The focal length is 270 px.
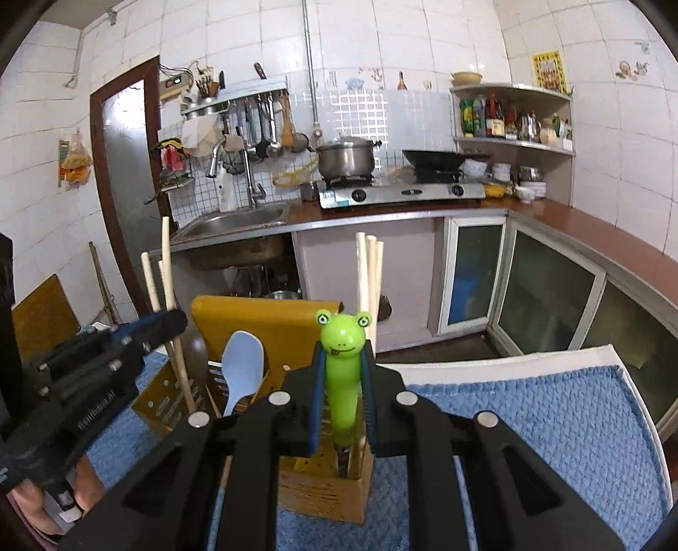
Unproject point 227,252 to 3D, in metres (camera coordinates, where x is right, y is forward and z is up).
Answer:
(-0.448, 1.002, 0.094)

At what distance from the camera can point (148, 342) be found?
120 millimetres

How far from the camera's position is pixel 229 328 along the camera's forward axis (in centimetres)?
16.3

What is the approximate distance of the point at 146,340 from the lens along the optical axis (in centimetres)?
11.9

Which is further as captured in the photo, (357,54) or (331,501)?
(357,54)

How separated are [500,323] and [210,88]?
1.93 metres

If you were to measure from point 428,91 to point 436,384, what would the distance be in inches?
62.36

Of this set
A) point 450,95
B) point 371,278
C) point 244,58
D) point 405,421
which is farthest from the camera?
point 450,95

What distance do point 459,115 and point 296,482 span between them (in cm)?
176.4

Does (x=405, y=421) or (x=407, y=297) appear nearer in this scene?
(x=405, y=421)

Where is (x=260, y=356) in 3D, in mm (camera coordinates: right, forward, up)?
(-50, 159, -51)

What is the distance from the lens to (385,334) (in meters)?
1.26

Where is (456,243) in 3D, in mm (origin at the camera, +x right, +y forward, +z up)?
(477, 1008, 133)

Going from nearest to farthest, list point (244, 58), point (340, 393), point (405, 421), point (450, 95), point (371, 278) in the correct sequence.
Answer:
1. point (405, 421)
2. point (340, 393)
3. point (371, 278)
4. point (244, 58)
5. point (450, 95)

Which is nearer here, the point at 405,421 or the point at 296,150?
the point at 405,421

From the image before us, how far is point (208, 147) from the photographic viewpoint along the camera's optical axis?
112.3cm

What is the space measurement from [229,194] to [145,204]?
0.63 metres

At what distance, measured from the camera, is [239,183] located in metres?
1.33

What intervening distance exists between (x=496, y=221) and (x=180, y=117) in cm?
172.4

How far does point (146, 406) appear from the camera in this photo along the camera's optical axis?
130mm

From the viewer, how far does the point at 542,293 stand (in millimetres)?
836

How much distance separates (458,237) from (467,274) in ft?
0.66

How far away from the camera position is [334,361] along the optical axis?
0.10 m
